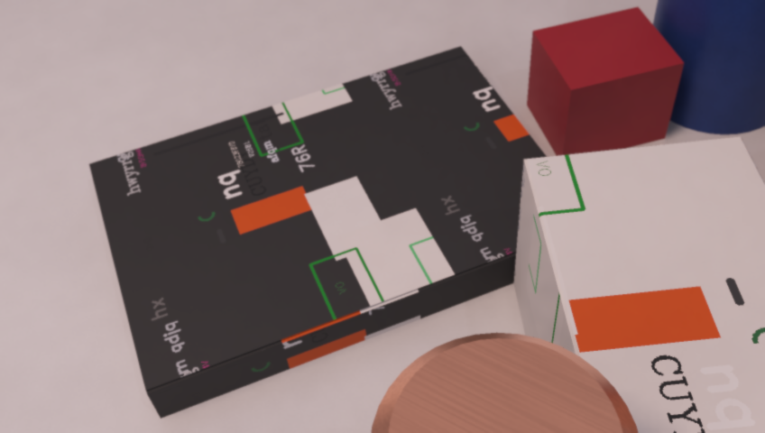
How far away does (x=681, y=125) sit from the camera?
0.404 meters

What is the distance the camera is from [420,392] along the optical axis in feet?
0.562

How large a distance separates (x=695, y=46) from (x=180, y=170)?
232mm

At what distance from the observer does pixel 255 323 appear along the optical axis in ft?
1.061

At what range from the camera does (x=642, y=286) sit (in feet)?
0.841

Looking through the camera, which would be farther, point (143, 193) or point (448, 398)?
point (143, 193)

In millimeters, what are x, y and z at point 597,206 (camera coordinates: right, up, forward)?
(70, 3, 278)

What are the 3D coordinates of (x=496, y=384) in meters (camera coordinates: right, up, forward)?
(0.023, -0.034, 0.171)

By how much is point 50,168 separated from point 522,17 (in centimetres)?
25.9

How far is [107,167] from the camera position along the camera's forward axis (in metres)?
0.384

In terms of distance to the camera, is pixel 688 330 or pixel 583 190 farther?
pixel 583 190

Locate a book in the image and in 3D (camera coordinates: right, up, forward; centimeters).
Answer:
[312,225], at (-2.9, -0.4, 35.4)

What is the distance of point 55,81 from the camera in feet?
1.505

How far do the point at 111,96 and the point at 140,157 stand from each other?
3.05 inches

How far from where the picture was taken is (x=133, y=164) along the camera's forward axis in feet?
1.261

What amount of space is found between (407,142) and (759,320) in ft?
0.587

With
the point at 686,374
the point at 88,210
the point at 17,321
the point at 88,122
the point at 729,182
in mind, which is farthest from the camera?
the point at 88,122

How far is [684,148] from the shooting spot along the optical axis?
0.292 metres
